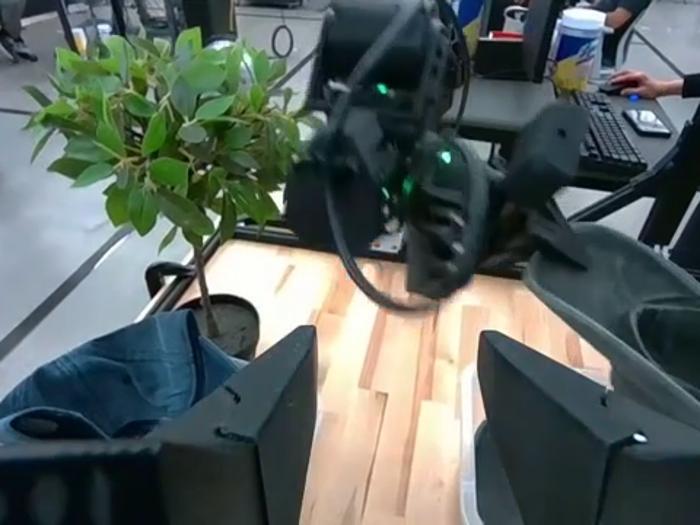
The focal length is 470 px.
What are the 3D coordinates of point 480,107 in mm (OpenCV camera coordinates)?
(289, -343, 1038)

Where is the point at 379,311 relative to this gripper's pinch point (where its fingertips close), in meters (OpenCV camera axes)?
(0.035, 0.057, 0.638)

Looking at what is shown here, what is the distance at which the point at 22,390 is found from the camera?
0.410 metres

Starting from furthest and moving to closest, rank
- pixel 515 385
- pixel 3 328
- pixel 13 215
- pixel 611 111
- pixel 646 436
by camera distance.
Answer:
pixel 13 215
pixel 3 328
pixel 611 111
pixel 515 385
pixel 646 436

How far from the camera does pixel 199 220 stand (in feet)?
1.260

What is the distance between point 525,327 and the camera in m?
0.723

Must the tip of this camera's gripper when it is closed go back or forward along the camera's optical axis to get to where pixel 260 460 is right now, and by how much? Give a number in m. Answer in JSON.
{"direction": "back", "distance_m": 0.046}

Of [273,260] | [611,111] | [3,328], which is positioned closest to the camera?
[273,260]

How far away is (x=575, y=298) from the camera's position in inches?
13.41

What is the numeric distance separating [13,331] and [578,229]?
2.126 meters

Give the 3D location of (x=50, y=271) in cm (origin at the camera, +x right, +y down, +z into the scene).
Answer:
(-134.2, 4.3, 213.1)

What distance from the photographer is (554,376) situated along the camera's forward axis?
0.079 meters

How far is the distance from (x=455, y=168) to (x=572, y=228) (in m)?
0.108

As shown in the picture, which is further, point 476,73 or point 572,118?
point 476,73

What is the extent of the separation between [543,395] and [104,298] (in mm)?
2191

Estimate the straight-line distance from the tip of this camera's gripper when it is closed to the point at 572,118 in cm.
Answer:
22.8

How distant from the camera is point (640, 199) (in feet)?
2.429

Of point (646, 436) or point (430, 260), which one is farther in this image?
point (430, 260)

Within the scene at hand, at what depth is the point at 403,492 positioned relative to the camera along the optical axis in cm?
52.3

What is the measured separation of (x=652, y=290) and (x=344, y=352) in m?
0.421

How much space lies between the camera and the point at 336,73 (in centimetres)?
30.3

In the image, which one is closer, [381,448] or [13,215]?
[381,448]

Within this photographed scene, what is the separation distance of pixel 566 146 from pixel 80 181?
0.342 metres

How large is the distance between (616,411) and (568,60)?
1361 millimetres

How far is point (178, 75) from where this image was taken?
0.379 meters

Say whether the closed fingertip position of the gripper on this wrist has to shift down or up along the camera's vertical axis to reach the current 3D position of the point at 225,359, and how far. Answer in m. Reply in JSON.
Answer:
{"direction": "down", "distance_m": 0.079}

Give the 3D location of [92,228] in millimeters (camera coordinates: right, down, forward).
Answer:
(-1291, -171, 2390)
